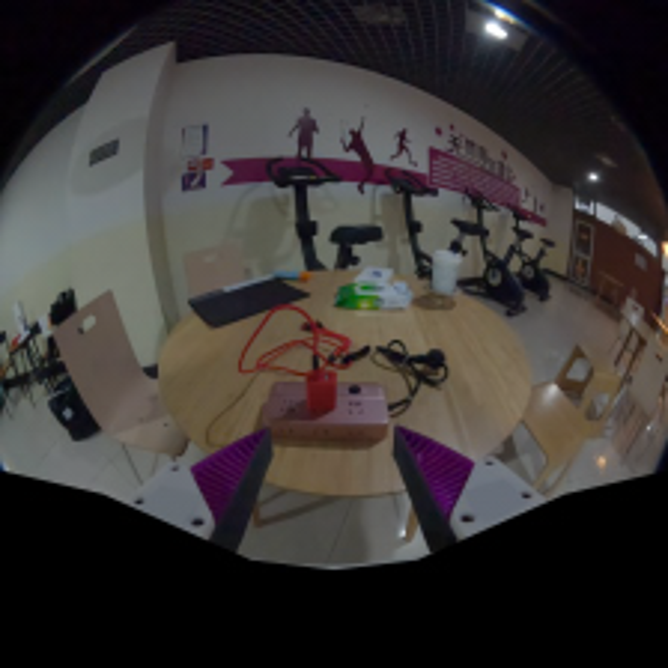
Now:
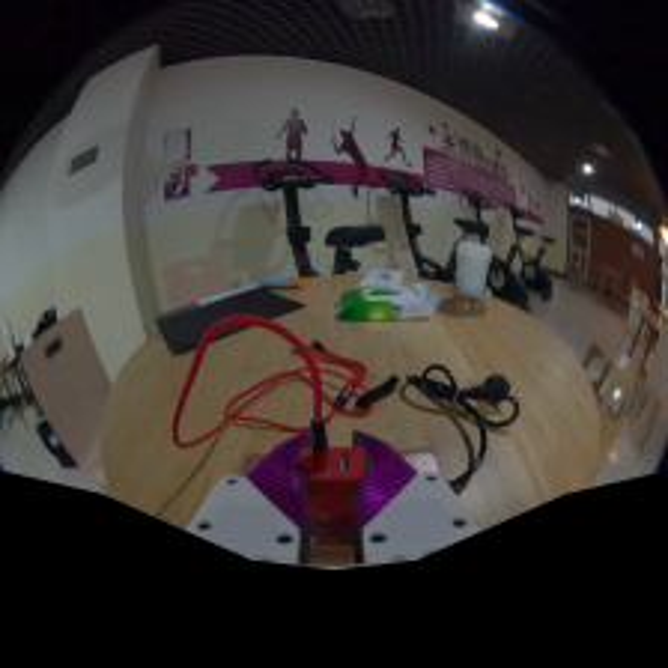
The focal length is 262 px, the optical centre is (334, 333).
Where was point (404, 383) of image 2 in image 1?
[374, 351]
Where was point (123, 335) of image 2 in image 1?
[141, 315]
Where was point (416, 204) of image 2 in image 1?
[418, 202]
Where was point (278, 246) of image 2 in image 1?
[287, 237]
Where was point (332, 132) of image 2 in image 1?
[341, 131]
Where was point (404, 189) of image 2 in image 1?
[407, 188]
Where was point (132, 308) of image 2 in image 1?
[151, 290]
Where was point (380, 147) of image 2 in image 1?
[386, 146]
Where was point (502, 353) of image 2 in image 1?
[455, 338]
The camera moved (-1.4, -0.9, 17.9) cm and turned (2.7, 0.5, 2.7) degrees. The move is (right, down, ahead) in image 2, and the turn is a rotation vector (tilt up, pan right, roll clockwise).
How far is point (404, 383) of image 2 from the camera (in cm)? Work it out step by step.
Same point in image 1: (374, 351)
Lens distortion: small
With the camera's turn undone = (374, 351) rotated by (-2.7, -0.5, -2.7) degrees = (373, 362)
Shift in x = 373 - 404 = -31 px
Pixels from centre = 373 - 334 = 39 px
Depth = (focal length * move right - pixels from centre * move ahead) / shift = (262 * (-1.4) - 39 * 17.9) / (-31) = (-366.8 - 698.1) / (-31) = -1064.9 / (-31) = 34.4 cm
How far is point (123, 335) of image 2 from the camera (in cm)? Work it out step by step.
Same point in image 1: (141, 315)
Lens distortion: too large to triangulate
Depth by eye: about 120.3 cm
